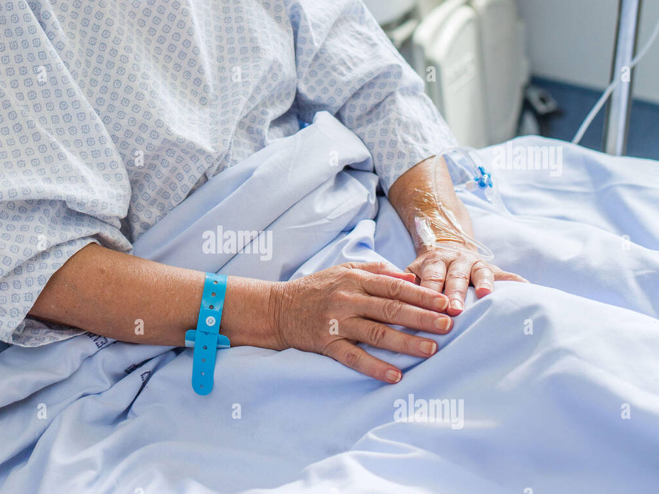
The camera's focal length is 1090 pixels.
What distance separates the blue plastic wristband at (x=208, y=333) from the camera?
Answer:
around 103.0 centimetres
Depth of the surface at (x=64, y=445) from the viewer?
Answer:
around 99.6 centimetres
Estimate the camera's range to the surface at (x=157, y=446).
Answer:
around 100.4 centimetres
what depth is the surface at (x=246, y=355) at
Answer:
around 102.8 centimetres
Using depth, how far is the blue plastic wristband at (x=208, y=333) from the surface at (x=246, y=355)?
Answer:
around 4.1 centimetres
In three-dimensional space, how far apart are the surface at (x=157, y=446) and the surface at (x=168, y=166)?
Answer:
around 28.2 centimetres
